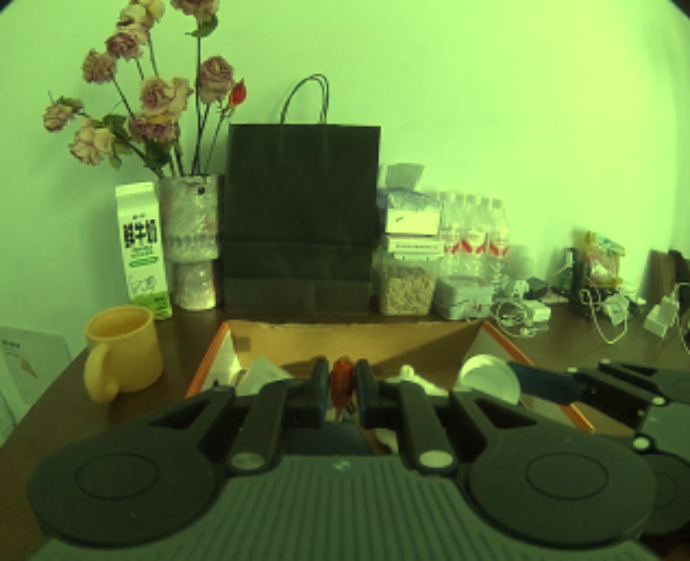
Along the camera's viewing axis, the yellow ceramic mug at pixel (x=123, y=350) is 29 centimetres out.
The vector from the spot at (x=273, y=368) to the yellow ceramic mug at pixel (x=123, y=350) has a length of 19 centimetres.
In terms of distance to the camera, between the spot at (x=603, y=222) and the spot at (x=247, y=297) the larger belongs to the spot at (x=603, y=222).
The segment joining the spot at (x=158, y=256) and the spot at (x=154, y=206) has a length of 8 centimetres.
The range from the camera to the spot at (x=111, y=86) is 46 centimetres.
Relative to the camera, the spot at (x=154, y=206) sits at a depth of 44 centimetres.
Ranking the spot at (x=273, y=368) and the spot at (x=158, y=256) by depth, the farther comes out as the spot at (x=158, y=256).
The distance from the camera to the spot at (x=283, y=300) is 55 centimetres.
